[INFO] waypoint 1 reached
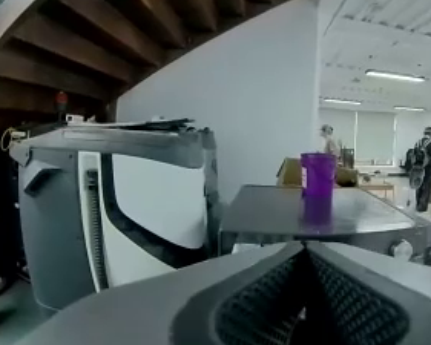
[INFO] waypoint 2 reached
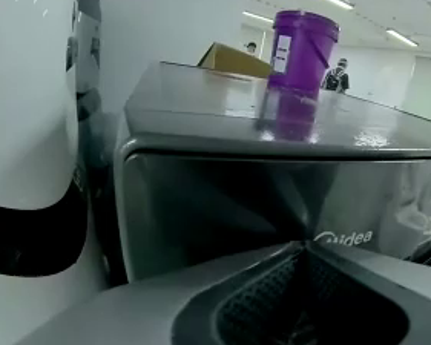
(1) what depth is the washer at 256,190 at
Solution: 0.1 m.
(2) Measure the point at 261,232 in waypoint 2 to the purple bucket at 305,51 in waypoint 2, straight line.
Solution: 0.5 m.
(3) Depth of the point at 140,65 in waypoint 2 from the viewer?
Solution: 1.3 m.
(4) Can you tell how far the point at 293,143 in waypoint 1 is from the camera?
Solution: 1.9 m.
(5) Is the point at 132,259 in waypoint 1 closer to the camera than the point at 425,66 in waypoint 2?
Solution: Yep.
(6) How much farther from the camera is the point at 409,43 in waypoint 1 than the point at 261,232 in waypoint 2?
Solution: 1.9 m.
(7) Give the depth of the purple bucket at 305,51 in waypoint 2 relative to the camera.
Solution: 0.4 m.
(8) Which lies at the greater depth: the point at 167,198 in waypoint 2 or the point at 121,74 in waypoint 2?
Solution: The point at 121,74 in waypoint 2.
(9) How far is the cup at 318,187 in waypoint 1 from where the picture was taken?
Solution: 0.9 m.
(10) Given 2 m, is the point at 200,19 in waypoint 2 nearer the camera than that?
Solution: Yep.
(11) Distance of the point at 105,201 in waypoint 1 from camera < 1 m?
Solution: Yep.
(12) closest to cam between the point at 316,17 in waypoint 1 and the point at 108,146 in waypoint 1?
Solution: The point at 108,146 in waypoint 1.
